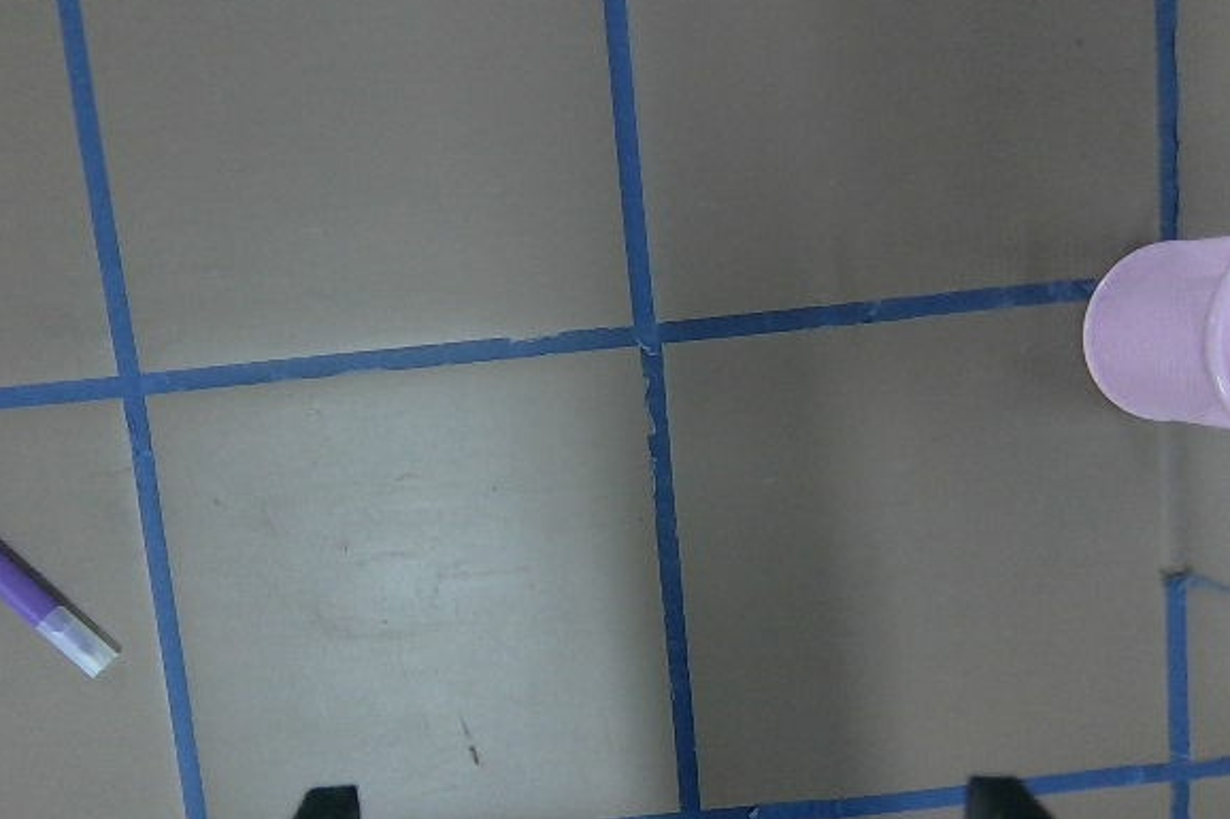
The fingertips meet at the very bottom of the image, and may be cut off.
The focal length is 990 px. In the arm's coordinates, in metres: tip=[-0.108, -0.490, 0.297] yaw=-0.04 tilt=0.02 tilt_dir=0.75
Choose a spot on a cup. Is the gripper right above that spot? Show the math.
Cup: pixel (1175, 330)
Spot straight below the gripper: (603, 506)
Offset right in the picture ≈ 0.222 m
Offset up in the picture ≈ 0.076 m
Picture right, in the arm's axes = (cos(yaw), sin(yaw)) = (cos(-0.04), sin(-0.04)) = (0.999, -0.040)
Picture up, in the arm's axes = (-sin(yaw), cos(yaw)) = (0.040, 0.999)
Move = offset right * picture right + offset up * picture up = 0.222 * (0.999, -0.040) + 0.076 * (0.040, 0.999) = (0.225, 0.067) m
New position = tip + move = (-0.108, -0.490) + (0.225, 0.067) = (0.117, -0.423) m
Length of the move = sqrt(0.225^2 + 0.067^2) = 0.235 m
Lined up (within 0.02 m)? 0.235 >= 0.02, so no
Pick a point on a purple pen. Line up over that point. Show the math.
Purple pen: pixel (3, 571)
Spot straight below the gripper: (603, 506)
Offset right in the picture ≈ -0.280 m
Offset up in the picture ≈ -0.024 m
Picture right, in the arm's axes = (cos(yaw), sin(yaw)) = (cos(-0.04), sin(-0.04)) = (0.999, -0.040)
Picture up, in the arm's axes = (-sin(yaw), cos(yaw)) = (0.040, 0.999)
Move = offset right * picture right + offset up * picture up = -0.280 * (0.999, -0.040) + (-0.024) * (0.040, 0.999) = (-0.281, -0.013) m
New position = tip + move = (-0.108, -0.490) + (-0.281, -0.013) = (-0.389, -0.503) m
Length of the move = sqrt((-0.281)^2 + (-0.013)^2) = 0.281 m
Lined up to begin with (within 0.02 m)? 0.281 >= 0.02, so no
